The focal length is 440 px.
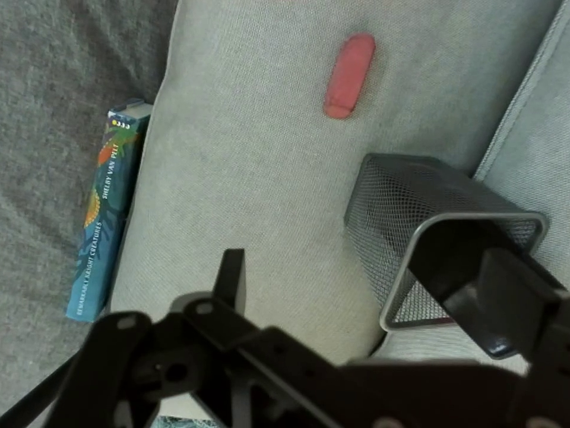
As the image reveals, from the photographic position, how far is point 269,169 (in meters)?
0.343

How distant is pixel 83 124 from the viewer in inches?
21.75

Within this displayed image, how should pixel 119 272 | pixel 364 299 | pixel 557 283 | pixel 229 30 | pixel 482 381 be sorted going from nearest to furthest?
pixel 482 381
pixel 557 283
pixel 229 30
pixel 364 299
pixel 119 272

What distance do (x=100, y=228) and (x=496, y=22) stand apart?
39.6 centimetres

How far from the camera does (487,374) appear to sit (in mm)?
93

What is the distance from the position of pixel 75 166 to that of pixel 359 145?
409 mm

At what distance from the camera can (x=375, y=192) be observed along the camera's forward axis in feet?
1.031

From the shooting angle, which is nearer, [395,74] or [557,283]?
[557,283]

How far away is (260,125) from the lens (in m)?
0.327

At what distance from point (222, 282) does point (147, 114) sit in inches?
14.79

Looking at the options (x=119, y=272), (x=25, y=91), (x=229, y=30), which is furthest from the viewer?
(x=25, y=91)

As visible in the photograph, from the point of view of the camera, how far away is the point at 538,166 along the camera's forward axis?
279 millimetres

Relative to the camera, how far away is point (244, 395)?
0.317 feet

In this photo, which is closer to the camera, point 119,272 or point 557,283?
point 557,283

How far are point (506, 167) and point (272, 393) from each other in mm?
277

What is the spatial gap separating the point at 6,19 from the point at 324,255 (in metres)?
0.451

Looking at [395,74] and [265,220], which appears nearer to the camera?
[395,74]

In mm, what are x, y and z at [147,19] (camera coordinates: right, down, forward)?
(-151, -214, 479)

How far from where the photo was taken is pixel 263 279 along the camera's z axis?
398 mm

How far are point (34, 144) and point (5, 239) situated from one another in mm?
155

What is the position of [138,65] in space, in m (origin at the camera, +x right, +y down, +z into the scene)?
(-0.176, -0.178, 0.522)

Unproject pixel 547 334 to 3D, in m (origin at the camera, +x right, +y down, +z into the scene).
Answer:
(0.058, 0.026, 0.096)

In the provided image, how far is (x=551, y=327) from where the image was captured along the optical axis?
0.098 m
